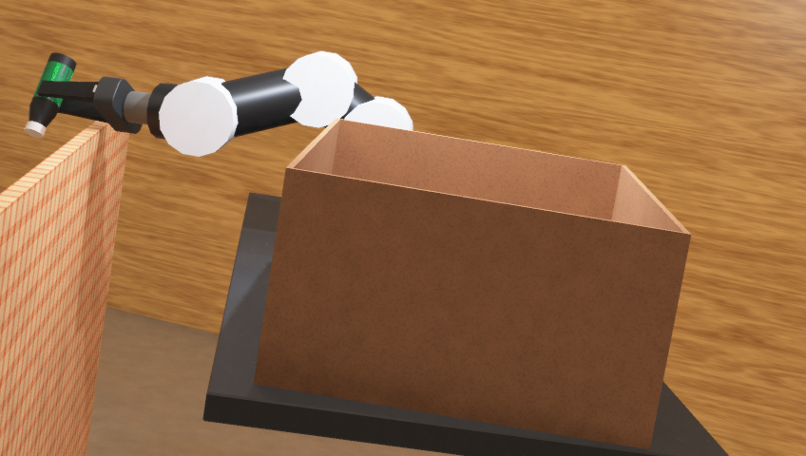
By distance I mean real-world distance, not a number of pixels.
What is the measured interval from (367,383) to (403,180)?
60.8cm

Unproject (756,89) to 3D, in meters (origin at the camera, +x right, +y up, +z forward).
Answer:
(1.016, 0.398, 4.403)

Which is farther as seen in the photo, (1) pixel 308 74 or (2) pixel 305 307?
(1) pixel 308 74

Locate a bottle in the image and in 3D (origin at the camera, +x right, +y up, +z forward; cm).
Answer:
(48, 104), at (-53.4, 18.5, 230.7)

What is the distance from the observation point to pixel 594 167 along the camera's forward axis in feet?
6.812

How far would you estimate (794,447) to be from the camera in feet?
14.649

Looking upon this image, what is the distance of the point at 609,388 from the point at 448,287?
189 millimetres

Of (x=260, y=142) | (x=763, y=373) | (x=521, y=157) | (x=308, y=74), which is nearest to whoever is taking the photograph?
(x=521, y=157)

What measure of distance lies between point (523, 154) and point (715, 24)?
2509 mm

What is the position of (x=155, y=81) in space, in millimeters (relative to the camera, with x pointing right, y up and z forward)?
(-816, 484, 5044)

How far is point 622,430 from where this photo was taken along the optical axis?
1521 mm

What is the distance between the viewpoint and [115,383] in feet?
14.136

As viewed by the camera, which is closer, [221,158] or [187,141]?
[187,141]

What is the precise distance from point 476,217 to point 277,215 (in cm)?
111.7

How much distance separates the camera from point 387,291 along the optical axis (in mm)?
1508

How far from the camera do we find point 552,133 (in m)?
4.615

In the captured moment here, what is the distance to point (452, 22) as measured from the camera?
4.686 meters

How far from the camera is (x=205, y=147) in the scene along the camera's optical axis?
2.187 meters
